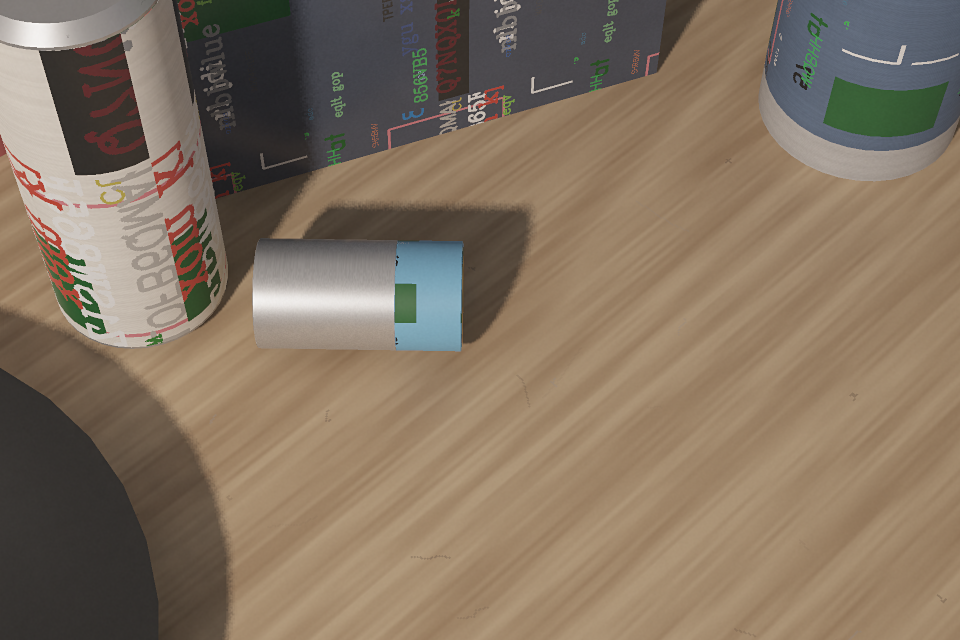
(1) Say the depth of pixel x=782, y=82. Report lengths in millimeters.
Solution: 528
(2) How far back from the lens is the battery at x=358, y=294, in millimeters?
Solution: 470
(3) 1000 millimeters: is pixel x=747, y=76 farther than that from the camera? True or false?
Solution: False
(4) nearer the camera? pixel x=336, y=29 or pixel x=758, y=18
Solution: pixel x=336, y=29
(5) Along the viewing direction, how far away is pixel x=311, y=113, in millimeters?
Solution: 514
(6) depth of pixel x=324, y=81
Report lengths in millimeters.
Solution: 505
